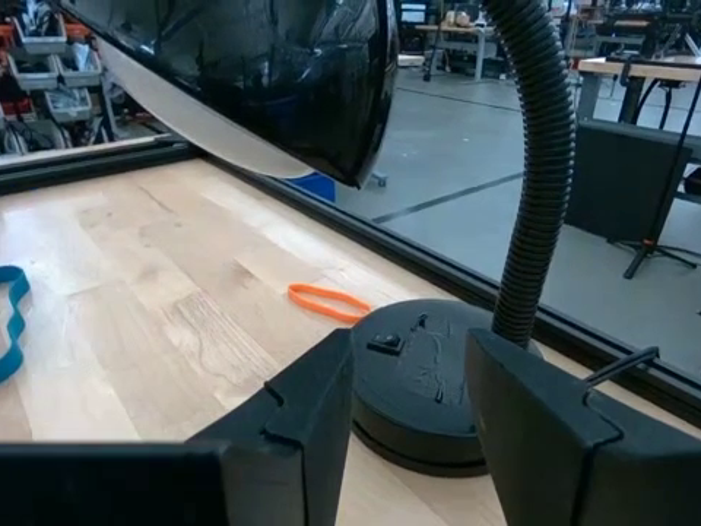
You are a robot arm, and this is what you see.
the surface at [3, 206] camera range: 56.0 cm.
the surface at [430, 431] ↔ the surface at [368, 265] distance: 22.2 cm.
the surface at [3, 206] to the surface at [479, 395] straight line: 64.3 cm.
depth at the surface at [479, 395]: 9.4 cm.
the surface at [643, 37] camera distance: 281.7 cm.
